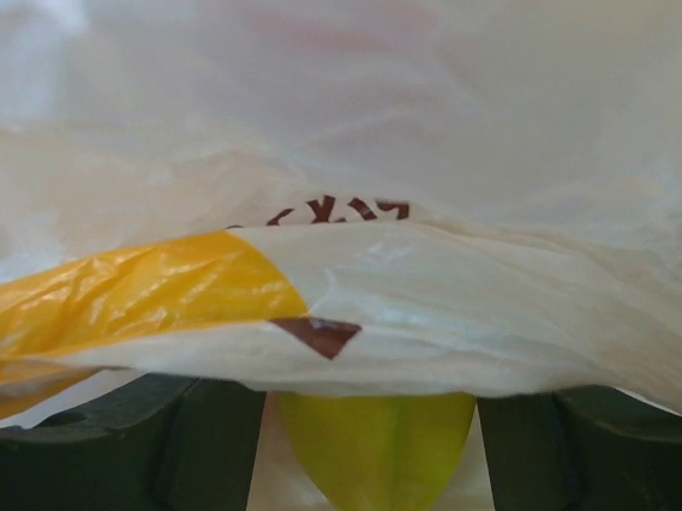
How far away from the viewer does the spot at pixel (456,509) sit? Give it in m. Round it. Tell me briefly.
Looks like 0.15 m.

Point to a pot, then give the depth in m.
I can't answer that: there isn't a pot in the photo.

Where in the image do you see the yellow-green fake fruit, and how far from the camera (in m)?
(381,436), 0.12 m

Compute the depth of the spot at pixel (277,151) in camera coordinates. Give it in m. Round it. Tell me briefly.
0.19 m from the camera.

